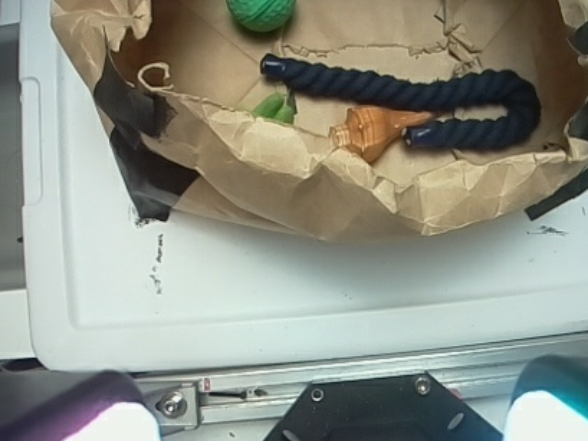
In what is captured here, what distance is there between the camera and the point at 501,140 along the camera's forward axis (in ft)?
0.905

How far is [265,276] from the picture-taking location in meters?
0.288

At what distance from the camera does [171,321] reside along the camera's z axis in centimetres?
28.8

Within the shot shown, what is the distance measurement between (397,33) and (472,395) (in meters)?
0.229

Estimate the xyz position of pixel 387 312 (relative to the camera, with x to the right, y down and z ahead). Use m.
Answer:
(0.056, 0.055, 0.281)

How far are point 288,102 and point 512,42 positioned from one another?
0.480ft

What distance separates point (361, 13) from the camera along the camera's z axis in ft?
0.991

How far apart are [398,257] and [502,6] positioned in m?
0.175

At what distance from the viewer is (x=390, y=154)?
28.7 centimetres

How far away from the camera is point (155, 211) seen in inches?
11.54

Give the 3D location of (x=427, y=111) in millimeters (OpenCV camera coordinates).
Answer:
(81, -66, 285)

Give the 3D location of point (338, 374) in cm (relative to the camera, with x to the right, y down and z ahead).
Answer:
(2.6, 9.2, 28.0)

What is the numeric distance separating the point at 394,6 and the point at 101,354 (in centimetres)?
28.5

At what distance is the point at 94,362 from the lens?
0.288 metres

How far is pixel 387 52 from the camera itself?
0.298 m

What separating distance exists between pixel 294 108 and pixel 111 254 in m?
0.144

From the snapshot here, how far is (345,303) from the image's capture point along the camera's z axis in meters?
0.284
